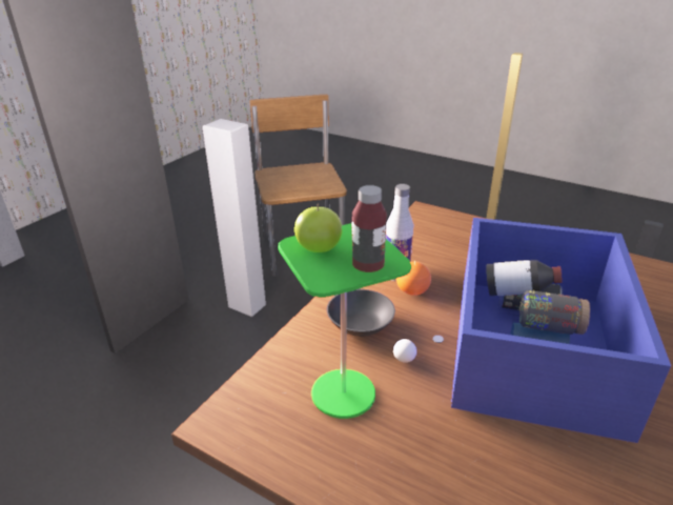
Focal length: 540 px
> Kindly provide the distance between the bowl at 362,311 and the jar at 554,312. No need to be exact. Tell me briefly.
approx 16 inches
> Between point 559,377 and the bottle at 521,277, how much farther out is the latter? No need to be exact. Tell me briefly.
Roughly 6 inches farther from the camera.
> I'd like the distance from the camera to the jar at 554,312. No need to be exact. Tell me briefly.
I'd say 37 inches.
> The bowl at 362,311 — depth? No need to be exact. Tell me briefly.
I'd say 46 inches.
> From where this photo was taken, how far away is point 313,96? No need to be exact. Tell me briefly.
About 112 inches.
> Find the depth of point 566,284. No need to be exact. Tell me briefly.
47 inches, roughly.
